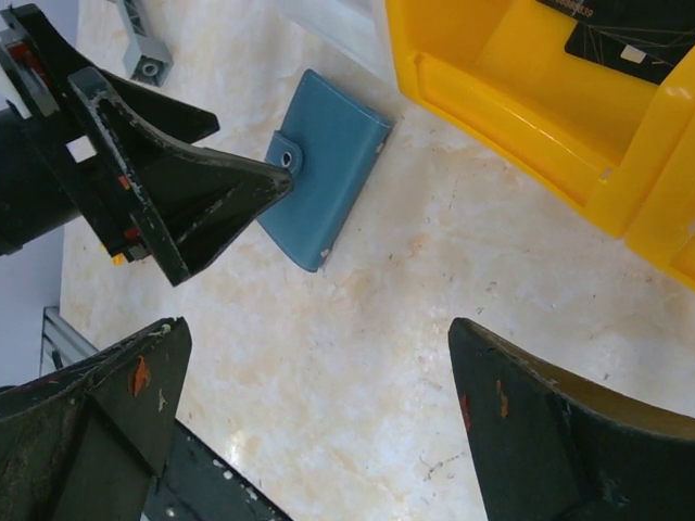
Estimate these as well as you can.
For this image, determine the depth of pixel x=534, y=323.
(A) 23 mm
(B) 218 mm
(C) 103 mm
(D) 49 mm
B
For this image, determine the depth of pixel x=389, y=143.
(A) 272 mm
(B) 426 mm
A
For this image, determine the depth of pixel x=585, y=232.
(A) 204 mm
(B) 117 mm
A
